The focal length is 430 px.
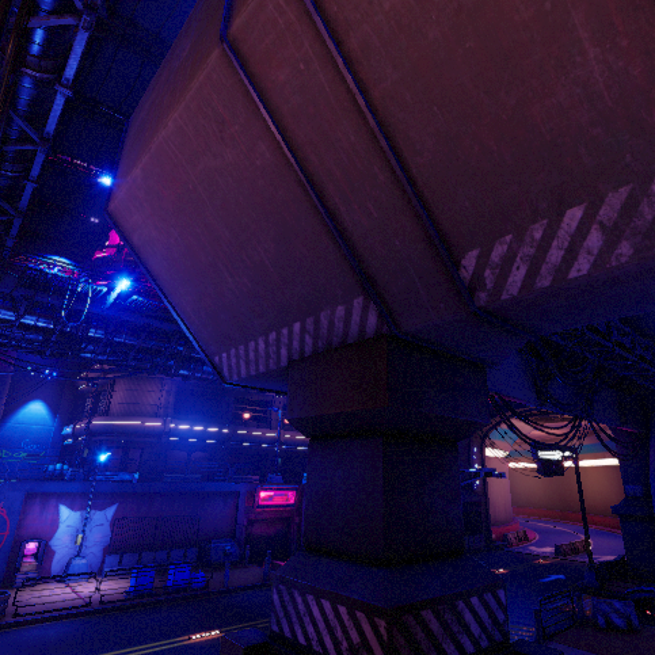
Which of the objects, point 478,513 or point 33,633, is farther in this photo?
point 478,513

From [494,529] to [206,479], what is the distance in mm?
26140

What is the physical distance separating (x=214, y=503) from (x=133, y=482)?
5336 millimetres

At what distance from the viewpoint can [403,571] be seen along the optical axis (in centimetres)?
655

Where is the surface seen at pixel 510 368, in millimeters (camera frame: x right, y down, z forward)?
(7381, 1606, 17114)

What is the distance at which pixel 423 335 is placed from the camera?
6.89 meters

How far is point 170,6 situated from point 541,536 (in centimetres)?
5382

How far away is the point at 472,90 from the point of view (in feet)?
14.5

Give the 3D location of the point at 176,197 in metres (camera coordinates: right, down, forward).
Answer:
(-2.84, -2.49, 8.34)

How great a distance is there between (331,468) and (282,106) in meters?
5.91

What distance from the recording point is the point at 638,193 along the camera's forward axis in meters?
4.04

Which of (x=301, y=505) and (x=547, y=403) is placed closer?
(x=547, y=403)

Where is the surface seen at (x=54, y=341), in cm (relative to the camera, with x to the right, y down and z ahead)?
(-1256, 58, 2077)

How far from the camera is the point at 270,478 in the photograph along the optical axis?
3183cm

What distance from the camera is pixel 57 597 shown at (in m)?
20.0

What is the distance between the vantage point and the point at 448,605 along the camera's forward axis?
6474mm

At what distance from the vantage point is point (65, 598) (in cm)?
1979

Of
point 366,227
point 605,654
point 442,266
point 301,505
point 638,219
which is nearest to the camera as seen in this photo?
point 638,219

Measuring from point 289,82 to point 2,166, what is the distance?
12.8 m

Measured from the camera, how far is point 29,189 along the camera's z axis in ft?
48.8

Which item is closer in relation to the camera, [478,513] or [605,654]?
[605,654]

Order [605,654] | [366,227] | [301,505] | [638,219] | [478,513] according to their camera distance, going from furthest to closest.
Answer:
1. [478,513]
2. [301,505]
3. [605,654]
4. [366,227]
5. [638,219]

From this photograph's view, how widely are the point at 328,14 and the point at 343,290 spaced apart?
12.1 ft
